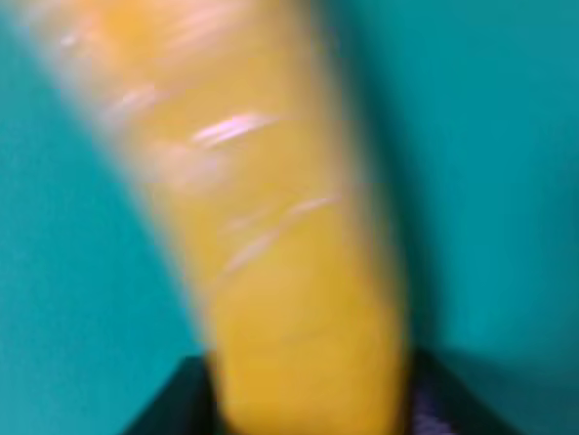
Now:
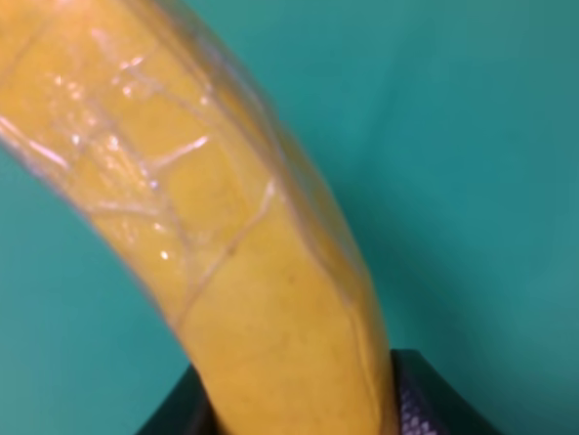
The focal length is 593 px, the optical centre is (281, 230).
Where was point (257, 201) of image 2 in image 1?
moved
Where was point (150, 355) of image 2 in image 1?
out of view
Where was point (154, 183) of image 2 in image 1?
moved
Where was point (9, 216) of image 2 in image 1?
out of view
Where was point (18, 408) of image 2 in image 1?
out of view
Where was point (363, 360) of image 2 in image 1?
moved
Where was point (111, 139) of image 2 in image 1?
moved
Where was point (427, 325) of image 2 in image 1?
out of view
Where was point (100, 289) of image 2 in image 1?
out of view
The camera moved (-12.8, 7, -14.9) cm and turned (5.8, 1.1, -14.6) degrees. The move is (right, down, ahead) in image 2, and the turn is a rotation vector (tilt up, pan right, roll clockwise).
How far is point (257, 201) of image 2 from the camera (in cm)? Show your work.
In image 1: it moved, so can't triangulate
Depth by eye ≈ 8.5 cm
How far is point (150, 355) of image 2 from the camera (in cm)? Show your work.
In image 1: out of view, so can't triangulate
Depth by eye ≈ 31.1 cm
